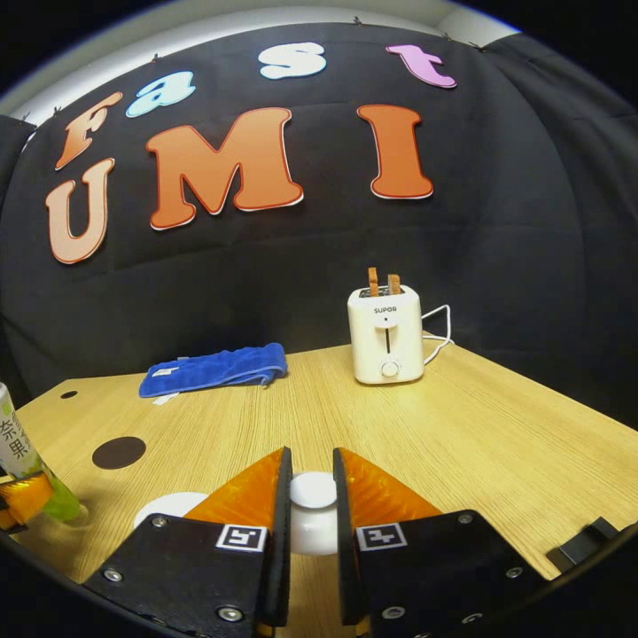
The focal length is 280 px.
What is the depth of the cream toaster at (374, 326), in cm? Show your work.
Actual size ~ 12.9 cm
Opposite edges: (349, 329), (422, 322)
Apparent size = sqrt((422 - 349)**2 + (329 - 322)**2) = 73 px
Depth = focal length * actual size / apparent size = 280 * 12.9 / 73 = 49.5 cm
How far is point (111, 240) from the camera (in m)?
0.629
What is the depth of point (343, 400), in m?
0.465
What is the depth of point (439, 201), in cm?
64.3
